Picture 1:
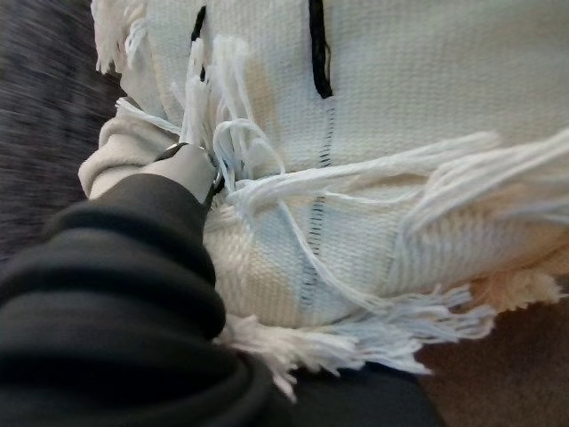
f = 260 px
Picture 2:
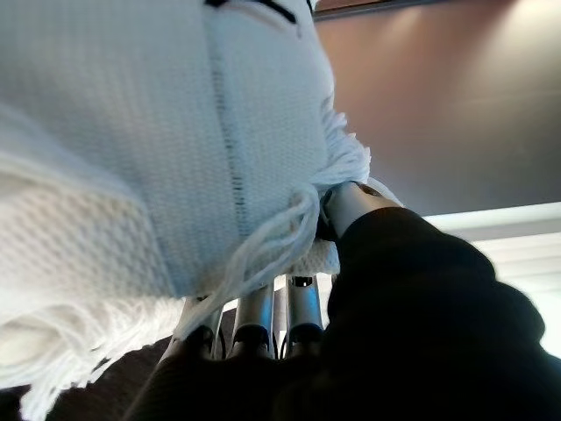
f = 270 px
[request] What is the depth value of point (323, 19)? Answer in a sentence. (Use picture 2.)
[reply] I'd say 93.1 centimeters.
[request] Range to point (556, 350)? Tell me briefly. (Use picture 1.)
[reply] About 25.9 centimeters.
